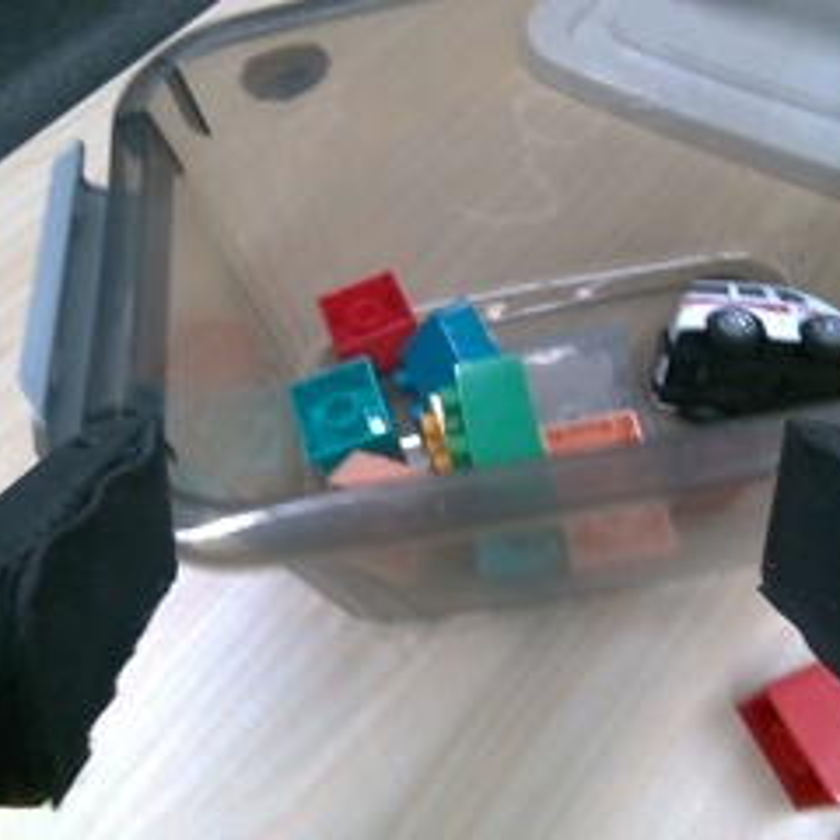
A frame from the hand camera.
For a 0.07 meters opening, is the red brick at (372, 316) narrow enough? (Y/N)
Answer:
Y
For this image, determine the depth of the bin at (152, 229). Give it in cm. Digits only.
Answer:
19.0
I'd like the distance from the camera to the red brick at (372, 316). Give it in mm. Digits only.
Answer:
293
